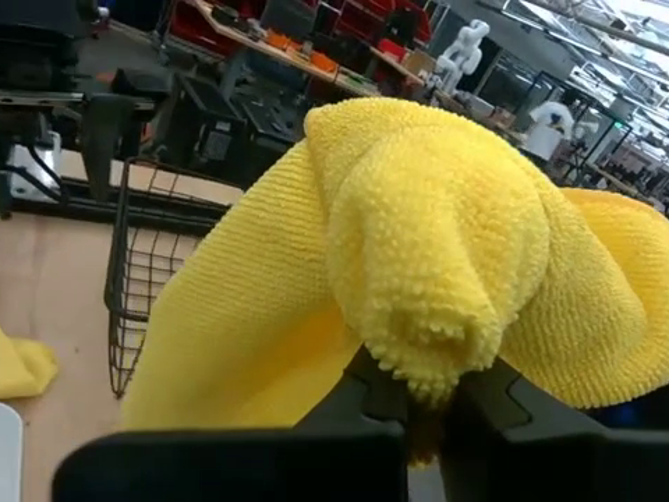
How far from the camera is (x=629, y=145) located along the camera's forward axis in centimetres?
412.9

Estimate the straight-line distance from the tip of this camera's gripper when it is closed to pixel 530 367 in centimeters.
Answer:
3.0

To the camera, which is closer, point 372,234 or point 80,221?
point 372,234

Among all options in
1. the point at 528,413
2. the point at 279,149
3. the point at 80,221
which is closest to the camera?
the point at 528,413

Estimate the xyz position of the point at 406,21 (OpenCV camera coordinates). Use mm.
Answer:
(659, -2088, 4052)

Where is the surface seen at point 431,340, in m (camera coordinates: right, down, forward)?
(0.017, 0.015, 0.076)

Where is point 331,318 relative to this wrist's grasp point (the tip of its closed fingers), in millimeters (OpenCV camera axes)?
(-22, -2, 8)

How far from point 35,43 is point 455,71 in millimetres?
3424

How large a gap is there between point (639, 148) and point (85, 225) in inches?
191.08

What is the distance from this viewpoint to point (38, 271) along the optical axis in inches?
20.29

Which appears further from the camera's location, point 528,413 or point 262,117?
point 262,117

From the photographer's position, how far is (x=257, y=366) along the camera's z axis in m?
0.12

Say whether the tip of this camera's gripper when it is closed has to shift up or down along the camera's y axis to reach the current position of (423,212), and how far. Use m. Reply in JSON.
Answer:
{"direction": "up", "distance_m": 0.026}

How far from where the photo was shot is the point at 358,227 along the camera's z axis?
0.09 meters

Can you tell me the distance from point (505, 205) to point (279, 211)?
5.4cm

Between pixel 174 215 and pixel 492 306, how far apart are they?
662 millimetres

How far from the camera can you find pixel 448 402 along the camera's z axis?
0.07 metres

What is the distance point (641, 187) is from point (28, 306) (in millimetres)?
4883

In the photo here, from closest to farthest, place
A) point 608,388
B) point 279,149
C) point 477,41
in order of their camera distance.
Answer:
1. point 608,388
2. point 279,149
3. point 477,41

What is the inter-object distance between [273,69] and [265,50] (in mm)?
741

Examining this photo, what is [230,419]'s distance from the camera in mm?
129

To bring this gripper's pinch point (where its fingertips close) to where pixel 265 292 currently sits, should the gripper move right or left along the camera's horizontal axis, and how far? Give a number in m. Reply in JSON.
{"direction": "left", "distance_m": 0.038}

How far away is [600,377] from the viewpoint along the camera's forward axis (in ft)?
0.36

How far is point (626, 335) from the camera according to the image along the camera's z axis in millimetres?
110

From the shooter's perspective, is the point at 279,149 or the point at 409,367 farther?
the point at 279,149

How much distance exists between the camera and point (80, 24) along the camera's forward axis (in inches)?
11.97

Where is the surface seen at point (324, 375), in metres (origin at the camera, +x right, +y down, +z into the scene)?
(-0.002, 0.032, 0.116)
